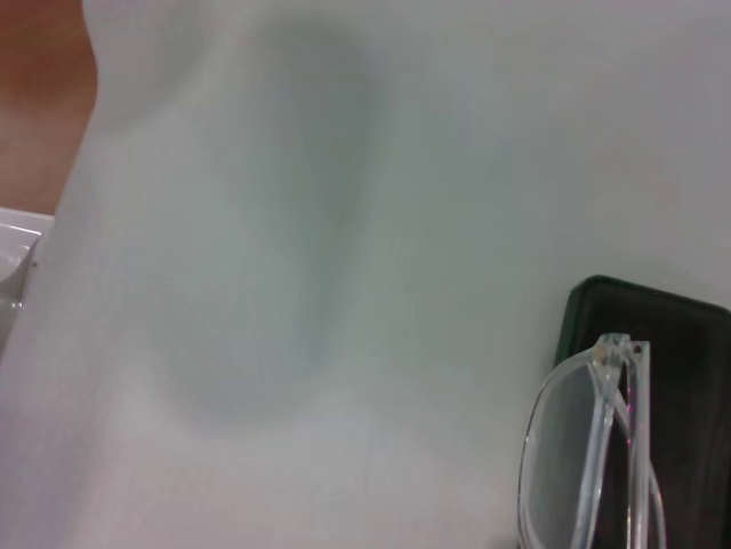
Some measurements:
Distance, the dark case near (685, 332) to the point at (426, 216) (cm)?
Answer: 11.3
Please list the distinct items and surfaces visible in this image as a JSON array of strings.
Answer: ["clear-framed eyeglasses", "dark case or tray", "pale grey-white surface", "brown surface", "shiny whitish object at the left edge"]
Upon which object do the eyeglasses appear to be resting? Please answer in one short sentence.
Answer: The eyeglasses are resting partly on the dark case or tray.
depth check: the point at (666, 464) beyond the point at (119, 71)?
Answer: No.
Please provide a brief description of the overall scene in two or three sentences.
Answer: A pale grey-white surface with soft shadows fills most of the view. At the lower right, a pair of eyeglasses with a clear frame lies partly over a dark, rectangular case or tray. A brown area and part of a shiny whitish object are visible along the left edge.
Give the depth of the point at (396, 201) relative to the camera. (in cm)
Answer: 29.8
